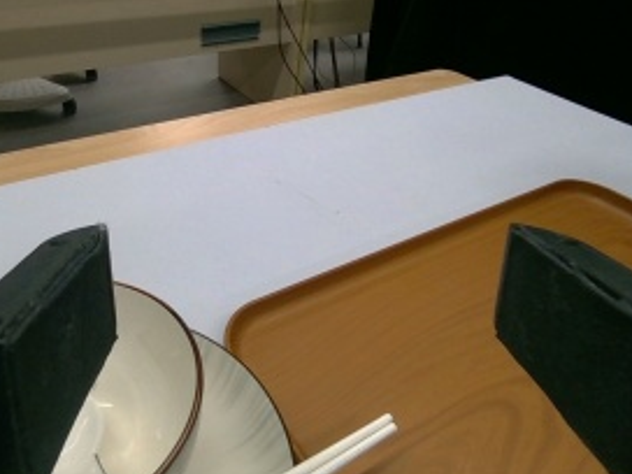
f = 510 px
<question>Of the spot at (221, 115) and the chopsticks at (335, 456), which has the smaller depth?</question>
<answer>The chopsticks at (335, 456).</answer>
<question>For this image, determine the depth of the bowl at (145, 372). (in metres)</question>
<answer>0.218 metres.</answer>
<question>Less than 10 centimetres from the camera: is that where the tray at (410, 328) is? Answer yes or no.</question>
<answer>No.</answer>
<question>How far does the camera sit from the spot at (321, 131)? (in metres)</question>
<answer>0.530 metres.</answer>
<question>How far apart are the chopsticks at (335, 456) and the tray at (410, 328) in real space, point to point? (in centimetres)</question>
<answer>11.3 centimetres.</answer>
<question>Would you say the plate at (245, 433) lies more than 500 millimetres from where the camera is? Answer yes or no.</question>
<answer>No.</answer>
